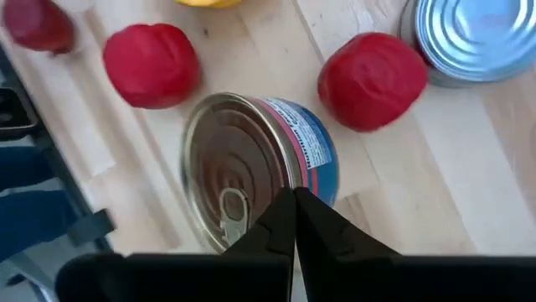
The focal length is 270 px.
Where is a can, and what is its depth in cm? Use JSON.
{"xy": [260, 149], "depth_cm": 11.7}
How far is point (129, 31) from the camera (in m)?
0.181
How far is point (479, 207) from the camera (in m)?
0.206
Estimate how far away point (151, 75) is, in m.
0.185
